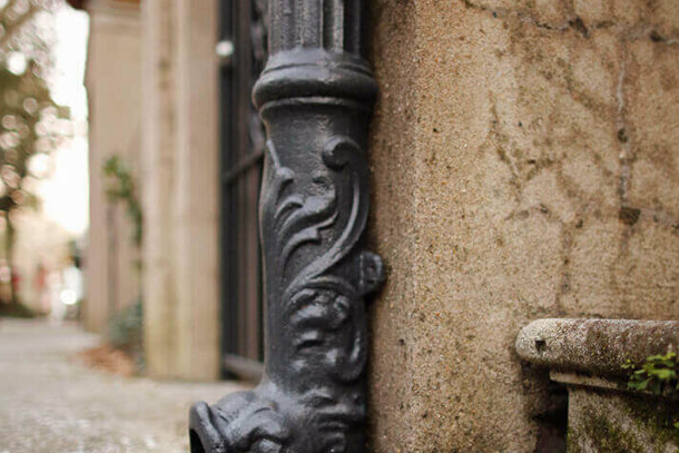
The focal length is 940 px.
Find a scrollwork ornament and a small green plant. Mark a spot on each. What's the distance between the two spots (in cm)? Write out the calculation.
Scrollwork ornament: pixel (303, 335), depth ≈ 89.3 cm
Small green plant: pixel (124, 193), depth ≈ 241.9 cm
Gap across the image ≈ 64.8 cm
Depth gap = 241.9 − 89.3 = 152.6 cm
Total distance = √(gap across the image² + depth gap²) = √(64.8² + 152.6²) = 165.8 cm
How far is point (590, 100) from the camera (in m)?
0.91
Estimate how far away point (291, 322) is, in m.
0.90
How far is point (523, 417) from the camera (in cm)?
89.5
